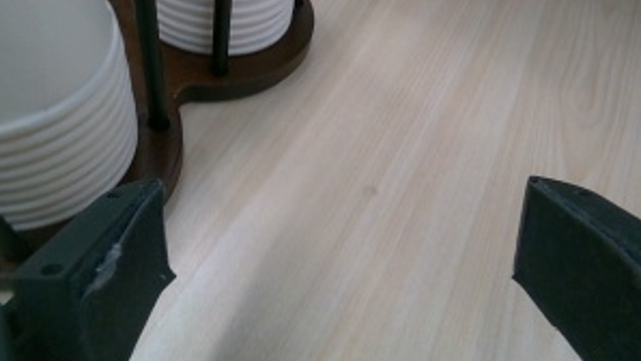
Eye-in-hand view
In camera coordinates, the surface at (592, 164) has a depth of 23.0 centimeters.
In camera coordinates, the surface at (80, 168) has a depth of 13.6 centimeters.
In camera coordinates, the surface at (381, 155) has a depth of 20.4 centimeters.
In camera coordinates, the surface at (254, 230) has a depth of 17.1 centimeters.
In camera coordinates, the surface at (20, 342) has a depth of 6.1 centimeters.
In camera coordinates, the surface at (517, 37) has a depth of 27.9 centimeters.
